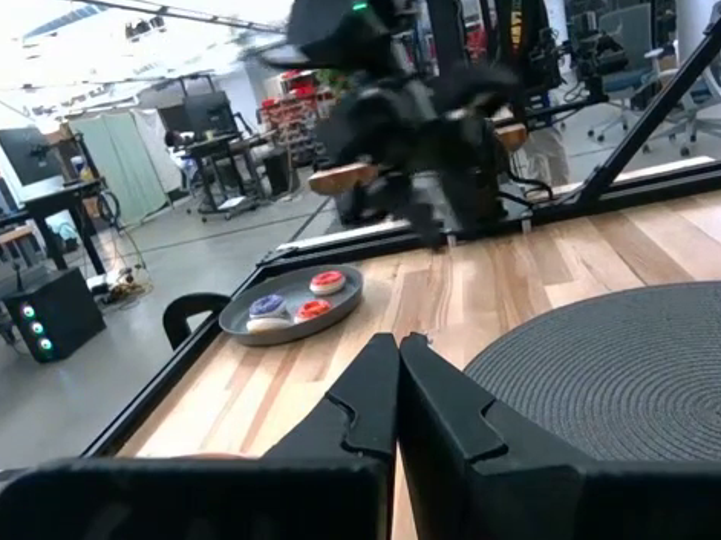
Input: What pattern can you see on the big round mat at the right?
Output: It has a pattern of concentric rings.
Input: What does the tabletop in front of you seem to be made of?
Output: Light-coloured wood
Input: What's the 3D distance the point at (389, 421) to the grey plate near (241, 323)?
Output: ~0.610 m
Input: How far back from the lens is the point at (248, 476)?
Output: ~0.034 m
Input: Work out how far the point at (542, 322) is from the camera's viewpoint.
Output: ~0.484 m
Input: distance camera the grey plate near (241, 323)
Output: ~0.654 m
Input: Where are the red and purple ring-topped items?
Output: They are on the round grey plate near the left edge of the table.
